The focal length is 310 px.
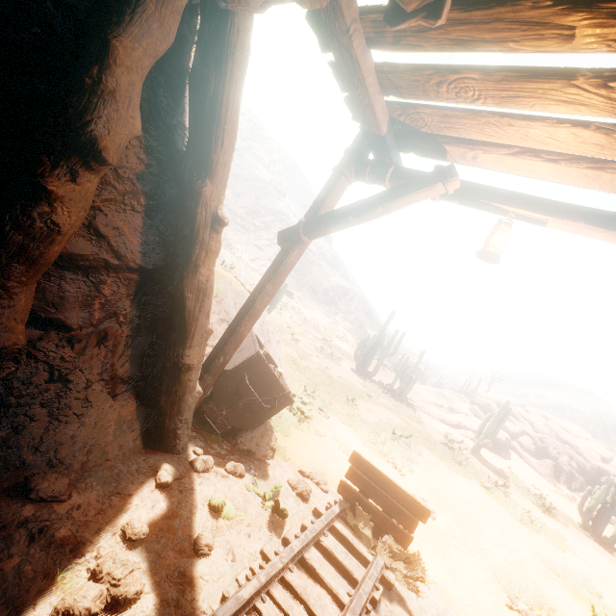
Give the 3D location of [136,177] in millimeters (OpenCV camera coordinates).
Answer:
(-1293, -982, 2318)

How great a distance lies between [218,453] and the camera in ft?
13.9

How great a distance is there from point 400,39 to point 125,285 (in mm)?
2955

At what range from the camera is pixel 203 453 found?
3994mm

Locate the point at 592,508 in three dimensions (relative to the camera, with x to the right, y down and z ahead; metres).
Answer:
(12.58, 8.88, 13.62)

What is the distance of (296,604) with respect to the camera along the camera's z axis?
8.98ft

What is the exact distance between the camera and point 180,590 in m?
2.30

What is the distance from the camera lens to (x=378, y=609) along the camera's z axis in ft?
10.6

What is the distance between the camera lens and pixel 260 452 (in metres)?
4.74

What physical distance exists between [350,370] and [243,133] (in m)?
76.4

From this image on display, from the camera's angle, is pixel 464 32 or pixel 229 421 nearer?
pixel 464 32

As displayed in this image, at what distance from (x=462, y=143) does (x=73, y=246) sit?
3558mm

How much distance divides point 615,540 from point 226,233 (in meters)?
48.3

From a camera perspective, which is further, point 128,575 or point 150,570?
point 150,570

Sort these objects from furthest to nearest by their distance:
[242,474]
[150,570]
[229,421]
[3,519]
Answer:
1. [229,421]
2. [242,474]
3. [150,570]
4. [3,519]

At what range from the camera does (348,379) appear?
18.0 meters

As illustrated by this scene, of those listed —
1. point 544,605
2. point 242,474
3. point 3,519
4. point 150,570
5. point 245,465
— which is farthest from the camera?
point 544,605

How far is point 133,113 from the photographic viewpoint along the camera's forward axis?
6.31ft

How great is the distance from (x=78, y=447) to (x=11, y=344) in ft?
4.30

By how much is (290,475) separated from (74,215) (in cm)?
451

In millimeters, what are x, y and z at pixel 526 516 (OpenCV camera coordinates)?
(7498, 7136, 10547)

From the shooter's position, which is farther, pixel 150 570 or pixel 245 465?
pixel 245 465

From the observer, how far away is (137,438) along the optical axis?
131 inches
